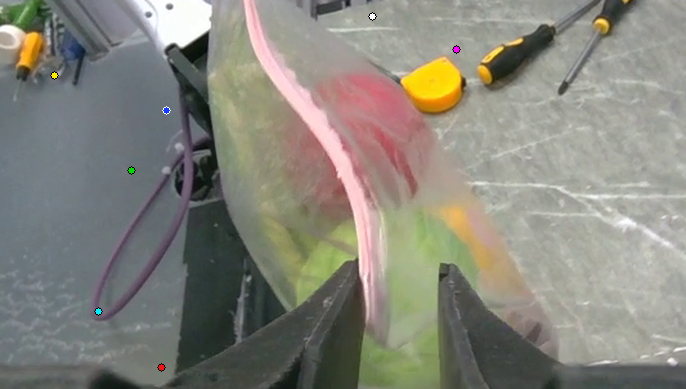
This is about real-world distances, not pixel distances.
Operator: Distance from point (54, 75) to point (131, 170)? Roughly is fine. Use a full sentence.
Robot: A string stretched from point (131, 170) to point (54, 75) would measure 255 mm.
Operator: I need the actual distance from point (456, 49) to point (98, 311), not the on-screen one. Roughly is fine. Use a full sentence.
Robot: Measured in 3D, the distance from point (456, 49) to point (98, 311) is 449 mm.
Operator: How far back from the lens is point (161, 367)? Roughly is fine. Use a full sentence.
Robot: The camera's distance to point (161, 367) comes out to 483 mm.
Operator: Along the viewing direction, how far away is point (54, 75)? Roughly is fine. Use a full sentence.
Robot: The distance from the camera to point (54, 75) is 798 mm.
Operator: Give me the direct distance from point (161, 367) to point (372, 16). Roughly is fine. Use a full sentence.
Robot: The direct distance between point (161, 367) and point (372, 16) works out to 467 mm.
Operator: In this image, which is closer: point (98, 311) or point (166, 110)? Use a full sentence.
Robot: Depth-wise, of point (98, 311) and point (166, 110), the nearer is point (98, 311).
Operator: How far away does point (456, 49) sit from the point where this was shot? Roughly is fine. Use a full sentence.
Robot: Seen from the camera, point (456, 49) lies at a depth of 624 mm.
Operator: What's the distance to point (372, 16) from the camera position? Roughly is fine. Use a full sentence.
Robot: Along the camera's viewing axis, point (372, 16) is 704 mm out.
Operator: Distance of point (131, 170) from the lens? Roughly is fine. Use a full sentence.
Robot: The estimated depth of point (131, 170) from the camera is 642 mm.
